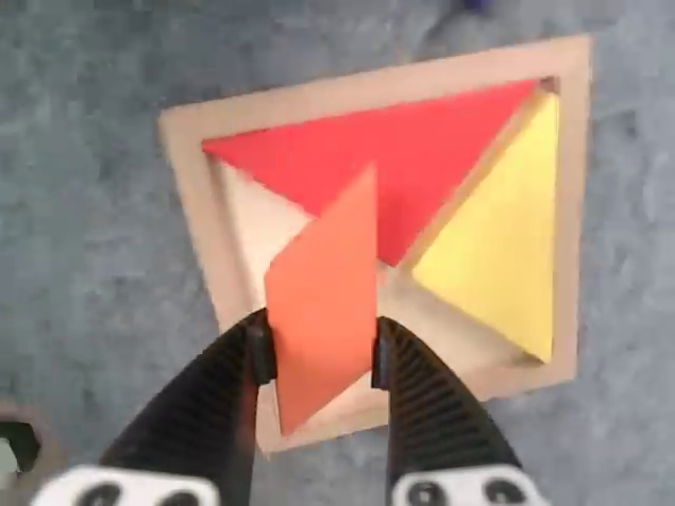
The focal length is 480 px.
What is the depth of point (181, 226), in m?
0.148
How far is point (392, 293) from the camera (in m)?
0.163
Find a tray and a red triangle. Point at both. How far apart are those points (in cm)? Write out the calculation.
Tray: at (189, 169), depth: about 13.2 cm
Red triangle: at (422, 157), depth: about 14.4 cm
Gap across the image: about 6.7 cm
Depth gap = 14.4 - 13.2 = 1.2 cm
Total distance = sqrt(gap across the image^2 + depth gap^2) = sqrt(6.7^2 + 1.2^2) = 6.8 cm
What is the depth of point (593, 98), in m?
0.157
